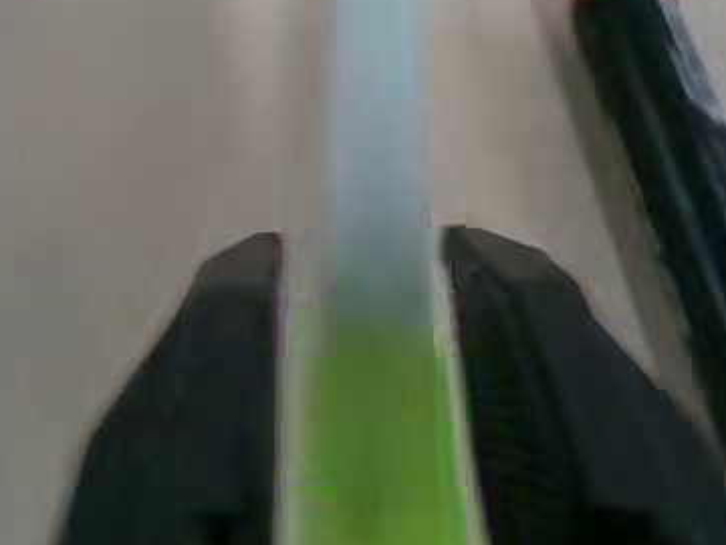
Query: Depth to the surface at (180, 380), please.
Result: 6.7 centimetres
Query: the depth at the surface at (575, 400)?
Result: 6.5 centimetres
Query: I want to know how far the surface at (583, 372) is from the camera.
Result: 6.7 centimetres
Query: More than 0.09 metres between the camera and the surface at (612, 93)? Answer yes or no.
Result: yes
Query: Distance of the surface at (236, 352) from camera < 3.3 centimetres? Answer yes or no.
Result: no
